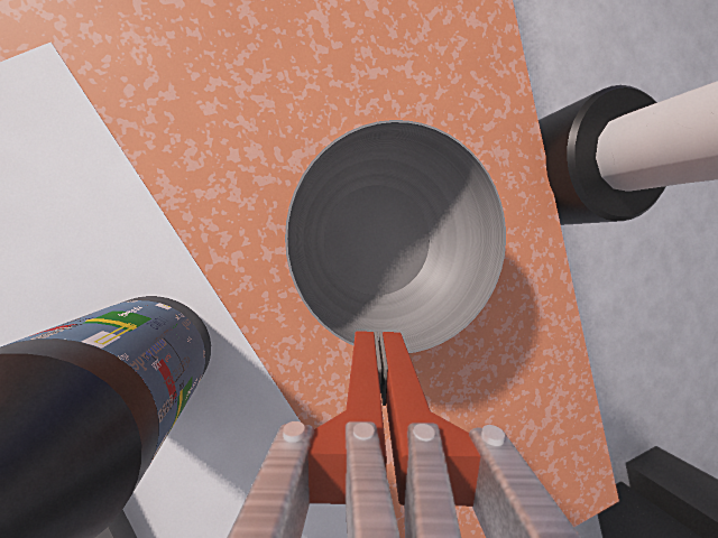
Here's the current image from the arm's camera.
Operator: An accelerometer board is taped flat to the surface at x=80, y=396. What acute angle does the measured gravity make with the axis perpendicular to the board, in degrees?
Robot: 58
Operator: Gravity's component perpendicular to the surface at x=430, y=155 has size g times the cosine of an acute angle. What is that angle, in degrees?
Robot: 69
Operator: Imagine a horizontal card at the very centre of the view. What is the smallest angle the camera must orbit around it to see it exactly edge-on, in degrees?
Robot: 76
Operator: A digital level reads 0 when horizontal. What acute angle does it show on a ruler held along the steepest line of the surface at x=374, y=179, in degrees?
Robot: 37
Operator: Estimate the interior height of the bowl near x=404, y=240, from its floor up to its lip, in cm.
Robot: 4.3
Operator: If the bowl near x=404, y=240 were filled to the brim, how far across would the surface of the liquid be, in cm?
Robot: 11.0
